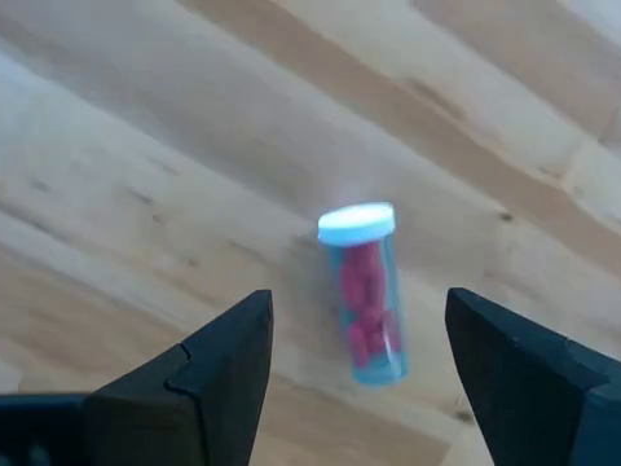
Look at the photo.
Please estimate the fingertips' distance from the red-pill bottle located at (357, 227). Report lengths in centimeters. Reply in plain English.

Distance from the claw tips to the red-pill bottle located at (357, 227) is estimated at 3.7 cm.

